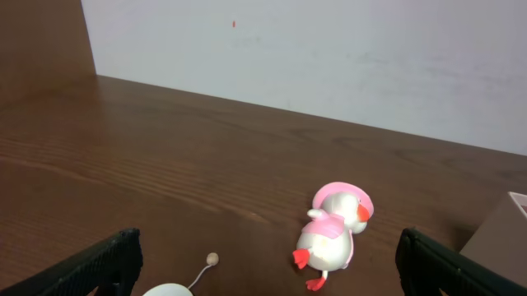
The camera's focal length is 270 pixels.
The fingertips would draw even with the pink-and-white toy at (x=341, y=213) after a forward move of 15.7 cm.
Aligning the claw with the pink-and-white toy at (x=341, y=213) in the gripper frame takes 8.2 cm to the right and 11.7 cm down.
